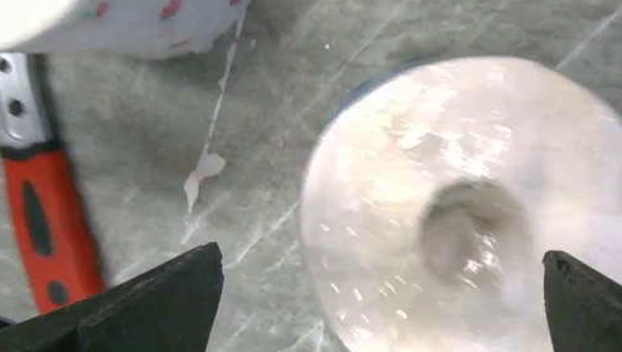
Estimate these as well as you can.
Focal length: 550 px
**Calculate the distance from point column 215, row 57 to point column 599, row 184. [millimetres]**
193

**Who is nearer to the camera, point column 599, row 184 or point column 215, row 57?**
point column 599, row 184

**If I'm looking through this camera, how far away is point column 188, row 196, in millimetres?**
299

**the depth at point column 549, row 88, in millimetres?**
150

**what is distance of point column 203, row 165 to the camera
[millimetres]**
293

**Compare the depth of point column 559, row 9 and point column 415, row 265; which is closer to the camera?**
point column 415, row 265

